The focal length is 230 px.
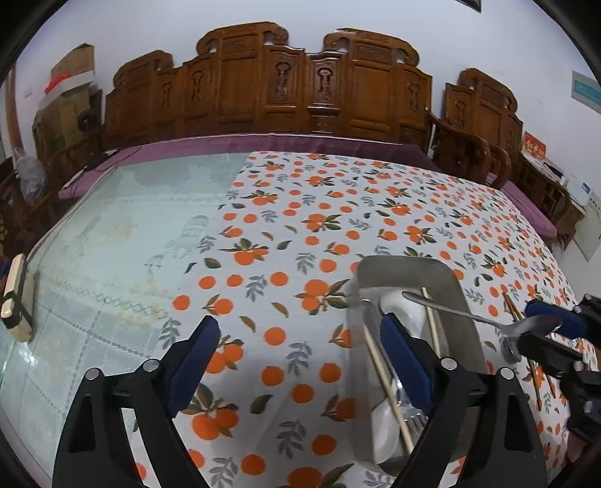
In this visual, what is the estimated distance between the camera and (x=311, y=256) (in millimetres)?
301

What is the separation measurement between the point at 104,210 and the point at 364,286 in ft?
1.840

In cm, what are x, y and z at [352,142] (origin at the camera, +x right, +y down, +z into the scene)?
(24.7, -53.3, 98.2)

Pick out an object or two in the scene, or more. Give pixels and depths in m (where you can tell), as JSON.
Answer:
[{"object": "metal spoon", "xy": [451, 310], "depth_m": 0.209}, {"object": "white spoon", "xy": [398, 304], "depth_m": 0.228}, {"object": "fork", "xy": [411, 415], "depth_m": 0.158}, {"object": "metal tray", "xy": [406, 263], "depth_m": 0.237}, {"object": "pale wooden block", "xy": [17, 297]}]

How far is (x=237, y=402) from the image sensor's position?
171 mm

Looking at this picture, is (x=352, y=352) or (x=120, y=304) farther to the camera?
(x=120, y=304)

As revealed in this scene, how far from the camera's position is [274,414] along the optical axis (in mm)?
166

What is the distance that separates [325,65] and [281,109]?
0.349 metres

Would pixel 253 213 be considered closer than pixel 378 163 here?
Yes

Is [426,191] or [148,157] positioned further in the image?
[148,157]

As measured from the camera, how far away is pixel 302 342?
0.717 ft

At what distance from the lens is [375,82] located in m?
0.901

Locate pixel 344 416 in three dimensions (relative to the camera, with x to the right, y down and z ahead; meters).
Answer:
(0.039, 0.142, 0.166)

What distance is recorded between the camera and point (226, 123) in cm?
106.0

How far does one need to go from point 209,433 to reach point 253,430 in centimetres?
4.0

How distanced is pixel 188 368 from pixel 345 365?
165 millimetres

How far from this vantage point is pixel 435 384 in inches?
2.43

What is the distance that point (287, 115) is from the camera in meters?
1.033
